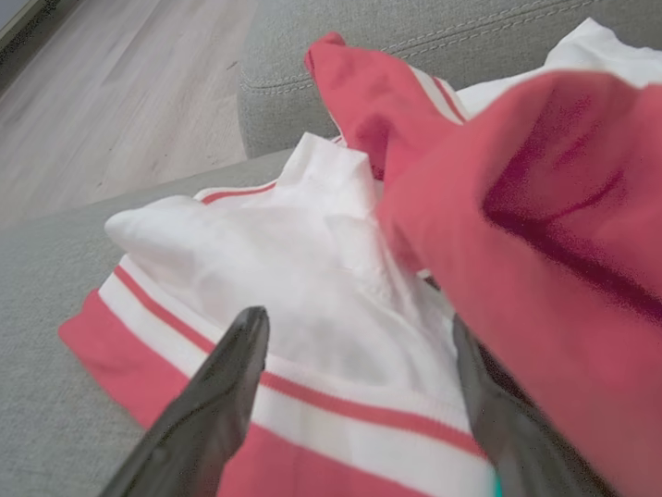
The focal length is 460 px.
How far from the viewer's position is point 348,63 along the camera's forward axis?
0.632 ft

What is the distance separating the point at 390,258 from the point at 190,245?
63mm

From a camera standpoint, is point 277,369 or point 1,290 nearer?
point 277,369

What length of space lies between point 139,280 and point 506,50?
10.16 inches

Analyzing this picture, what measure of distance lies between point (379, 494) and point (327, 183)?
101 mm

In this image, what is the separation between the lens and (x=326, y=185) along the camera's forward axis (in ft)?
0.517

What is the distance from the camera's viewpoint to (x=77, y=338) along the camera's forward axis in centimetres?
16.5

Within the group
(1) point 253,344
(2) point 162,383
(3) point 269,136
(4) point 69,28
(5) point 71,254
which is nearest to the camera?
(1) point 253,344

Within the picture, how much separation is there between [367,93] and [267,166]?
3.23 inches

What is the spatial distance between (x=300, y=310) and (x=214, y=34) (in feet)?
4.875

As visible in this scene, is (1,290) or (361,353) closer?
(361,353)

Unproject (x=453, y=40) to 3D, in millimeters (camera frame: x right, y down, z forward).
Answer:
(80, -134, 301)

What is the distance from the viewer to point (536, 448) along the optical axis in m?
0.067

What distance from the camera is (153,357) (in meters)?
0.143

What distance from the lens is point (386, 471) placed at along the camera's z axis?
0.085 meters

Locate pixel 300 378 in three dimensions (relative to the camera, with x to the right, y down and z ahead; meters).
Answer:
(-0.007, 0.031, 0.108)

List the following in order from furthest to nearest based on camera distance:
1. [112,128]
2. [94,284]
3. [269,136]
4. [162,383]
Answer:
[112,128] → [269,136] → [94,284] → [162,383]

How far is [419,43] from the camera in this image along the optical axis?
310mm

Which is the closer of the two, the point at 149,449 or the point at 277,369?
the point at 149,449

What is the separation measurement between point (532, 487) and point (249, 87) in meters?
0.369

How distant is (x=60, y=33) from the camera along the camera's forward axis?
88.07 inches

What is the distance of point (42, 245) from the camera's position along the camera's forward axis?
10.63 inches

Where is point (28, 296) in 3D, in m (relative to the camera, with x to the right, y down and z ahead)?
(-0.149, 0.024, 0.229)
